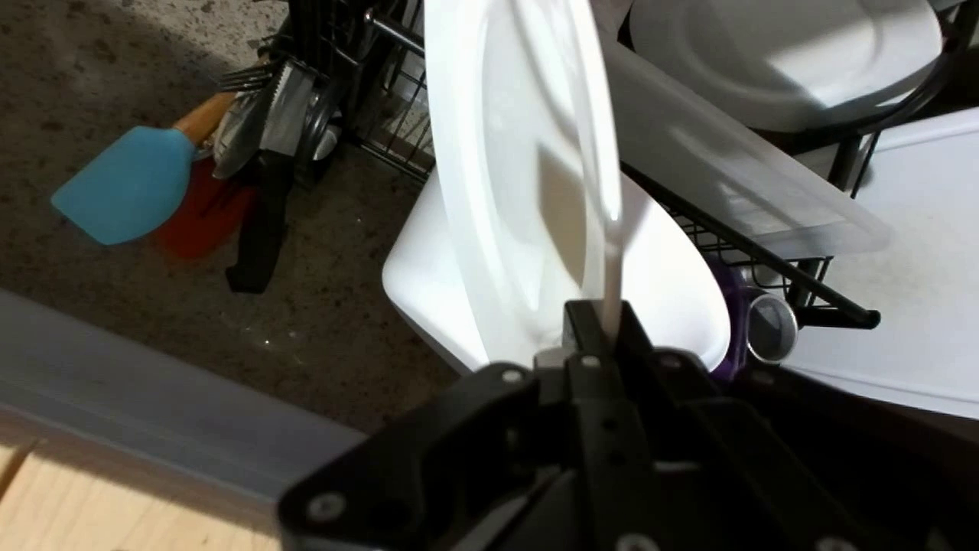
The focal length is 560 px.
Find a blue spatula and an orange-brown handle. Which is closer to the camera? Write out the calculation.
Blue spatula: pixel (120, 197), depth ≈ 38.5 cm
Orange-brown handle: pixel (199, 123), depth ≈ 42.8 cm
Comparison: 38.5 < 42.8
Closer to the camera: blue spatula
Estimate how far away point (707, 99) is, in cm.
65.0
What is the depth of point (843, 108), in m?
0.574
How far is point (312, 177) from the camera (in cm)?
43.5
